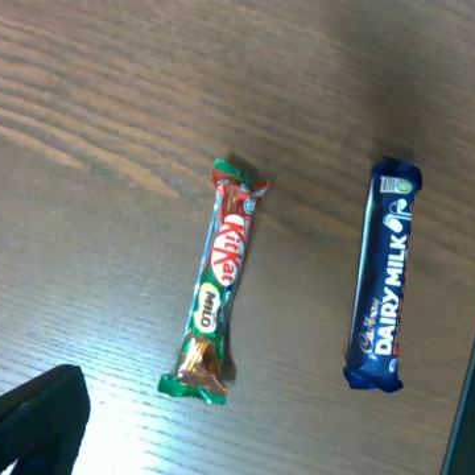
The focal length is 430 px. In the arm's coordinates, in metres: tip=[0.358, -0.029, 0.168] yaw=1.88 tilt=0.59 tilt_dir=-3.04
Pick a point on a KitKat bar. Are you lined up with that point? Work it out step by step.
KitKat bar: pixel (218, 285)
Where the gripper would land: (238, 325)
Gap right in the image ≈ -0.014 m
Gap up in the image ≈ 0.025 m
Image right, in the arm's axes = (cos(yaw), sin(yaw)) = (cos(1.88), sin(1.88)) = (-0.304, 0.953)
Image up, in the arm's axes = (-sin(yaw), cos(yaw)) = (-0.953, -0.304)
Move = gap right · image right + gap up · image up = -0.014 · (-0.304, 0.953) + 0.025 · (-0.953, -0.304) = (-0.020, -0.021) m
Target = tip + move = (0.358, -0.029) + (-0.020, -0.021) = (0.338, -0.050) m
Length of the move = √((-0.020)² + (-0.021)²) = 0.029 m
Lined up (within 0.02 m)? 0.029 ≥ 0.02, so no
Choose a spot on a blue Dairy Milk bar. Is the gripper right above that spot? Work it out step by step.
Blue Dairy Milk bar: pixel (385, 276)
Where the gripper would land: (238, 325)
Gap right in the image ≈ 0.086 m
Gap up in the image ≈ 0.032 m
Image right, in the arm's axes = (cos(yaw), sin(yaw)) = (cos(1.88), sin(1.88)) = (-0.304, 0.953)
Image up, in the arm's axes = (-sin(yaw), cos(yaw)) = (-0.953, -0.304)
Move = gap right · image right + gap up · image up = 0.086 · (-0.304, 0.953) + 0.032 · (-0.953, -0.304) = (-0.057, 0.072) m
Target = tip + move = (0.358, -0.029) + (-0.057, 0.072) = (0.301, 0.043) m
Length of the move = √((-0.057)² + 0.072²) = 0.092 m
Lined up (within 0.02 m)? 0.092 ≥ 0.02, so no
